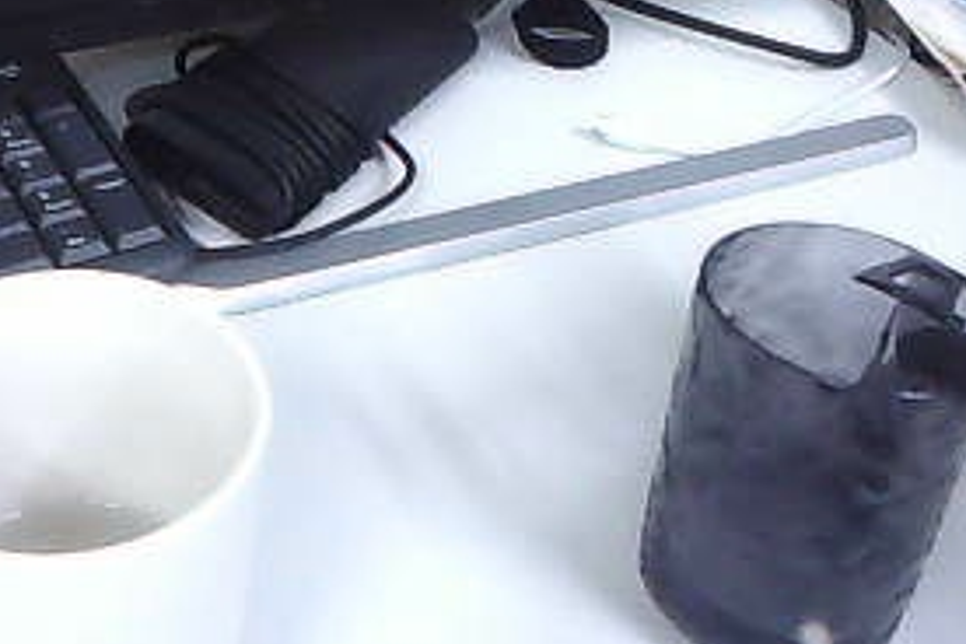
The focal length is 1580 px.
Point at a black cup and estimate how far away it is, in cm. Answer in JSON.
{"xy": [813, 453], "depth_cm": 38.2}
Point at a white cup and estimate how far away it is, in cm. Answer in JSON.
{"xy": [54, 428], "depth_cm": 37.6}
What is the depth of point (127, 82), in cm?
62.4
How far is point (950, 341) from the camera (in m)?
0.404
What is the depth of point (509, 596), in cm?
44.5
